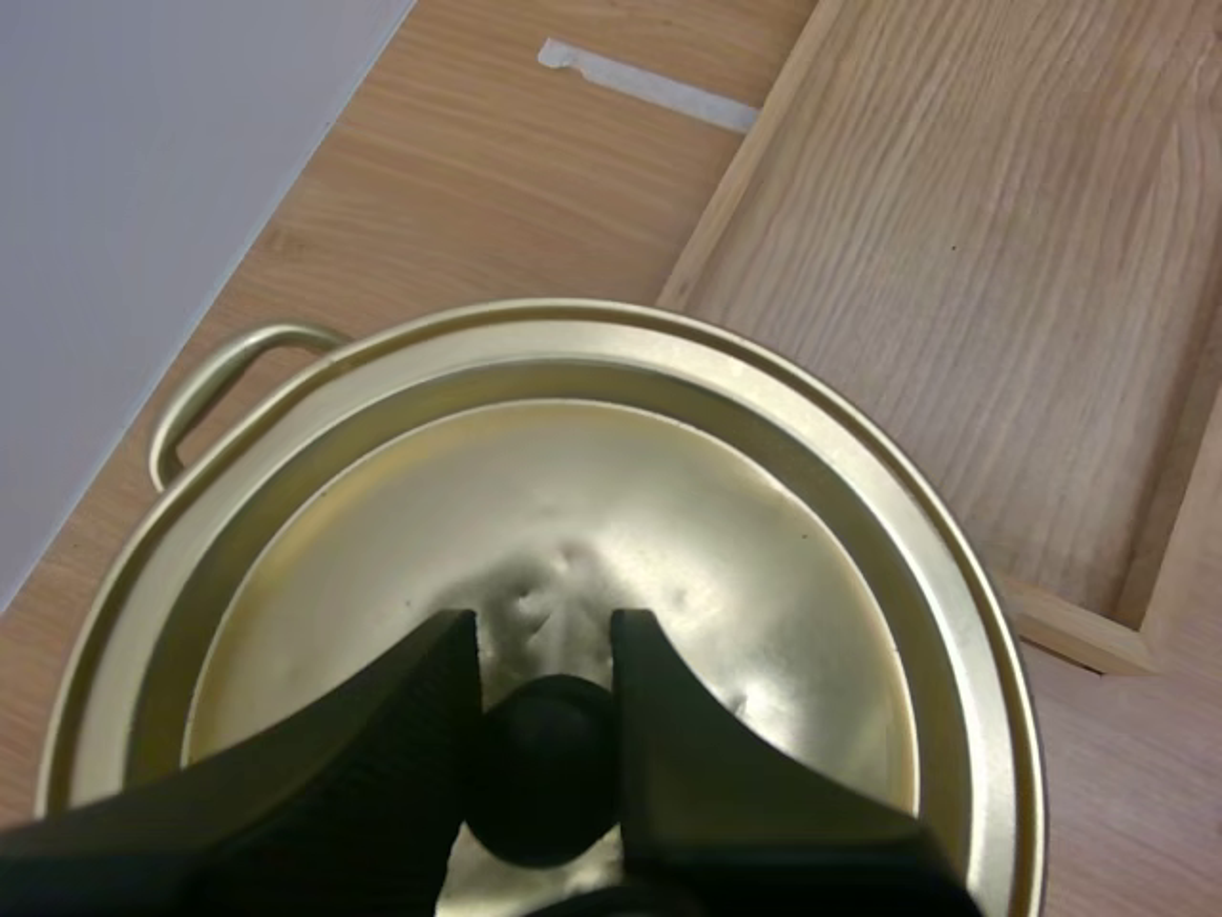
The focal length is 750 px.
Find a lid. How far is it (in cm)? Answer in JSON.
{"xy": [545, 467], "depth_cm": 14.7}
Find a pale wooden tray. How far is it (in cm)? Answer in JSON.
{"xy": [961, 218], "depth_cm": 23.9}
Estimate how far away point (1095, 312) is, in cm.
22.7
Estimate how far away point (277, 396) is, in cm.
14.0
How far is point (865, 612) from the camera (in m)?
0.141
